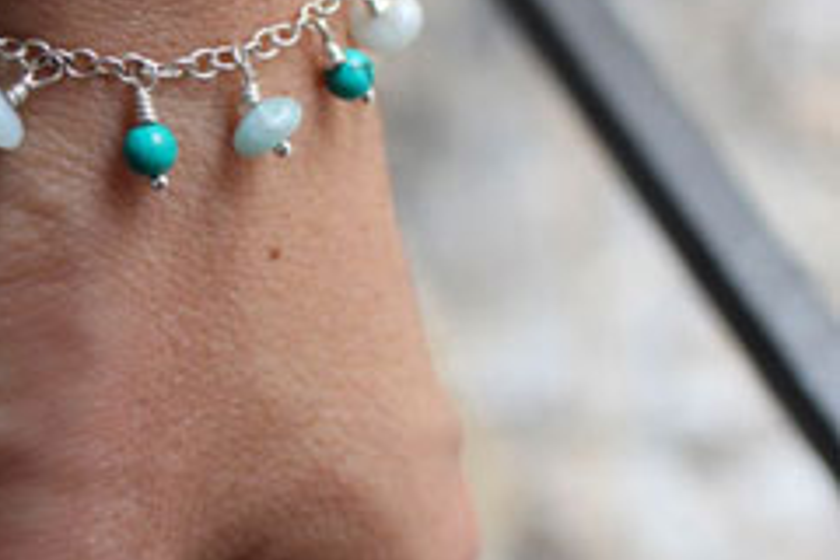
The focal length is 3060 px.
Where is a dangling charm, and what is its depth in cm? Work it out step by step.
Position in the image: (148, 141)
Edge pixels: (141, 82), (159, 190)
Size in the image = √((159 − 141)² + (190 − 82)²) = 109 px
Actual size ≈ 1.1 cm
Depth = focal length × actual size / size in the image = 3060 × 1.1 / 109 = 30.9 cm
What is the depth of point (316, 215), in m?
0.321
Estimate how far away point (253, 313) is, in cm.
31.9
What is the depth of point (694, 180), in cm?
38.8
